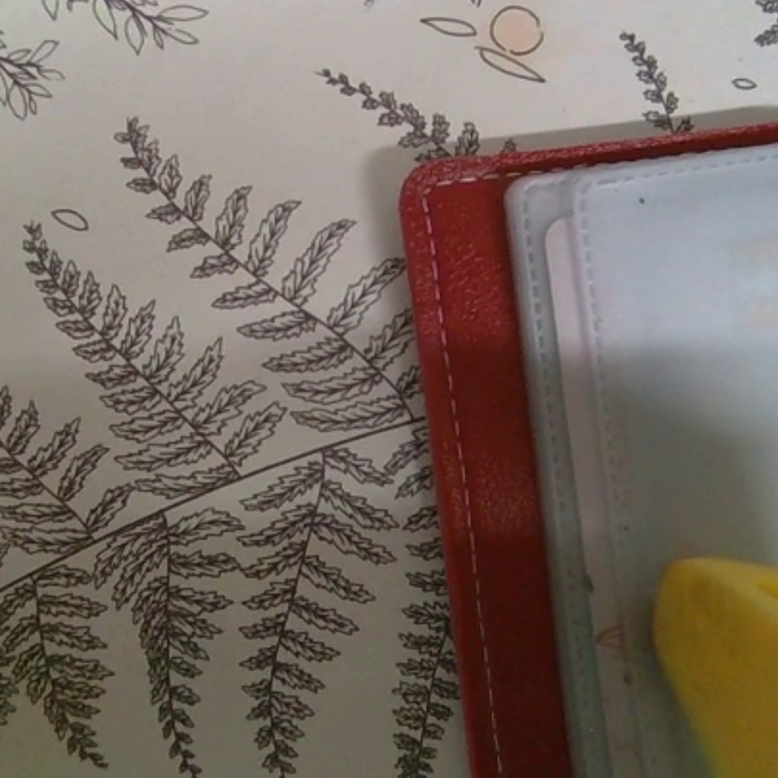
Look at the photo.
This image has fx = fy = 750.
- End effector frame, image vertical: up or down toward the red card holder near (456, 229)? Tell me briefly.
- Up, toward the red card holder.
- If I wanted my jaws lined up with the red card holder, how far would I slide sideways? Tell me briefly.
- 1.4cm right, approximately.
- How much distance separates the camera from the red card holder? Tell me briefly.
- 9.5cm, roughly.
